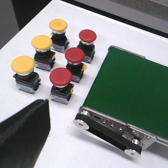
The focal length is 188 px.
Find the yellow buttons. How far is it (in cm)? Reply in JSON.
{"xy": [42, 43], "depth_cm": 36.3}
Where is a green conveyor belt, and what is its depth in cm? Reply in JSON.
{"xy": [150, 95], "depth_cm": 34.1}
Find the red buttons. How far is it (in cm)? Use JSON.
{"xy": [75, 55], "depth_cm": 35.9}
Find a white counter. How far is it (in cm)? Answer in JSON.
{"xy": [85, 145], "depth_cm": 33.5}
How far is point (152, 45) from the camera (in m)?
0.52
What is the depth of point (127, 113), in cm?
31.1
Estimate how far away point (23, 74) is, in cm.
32.4
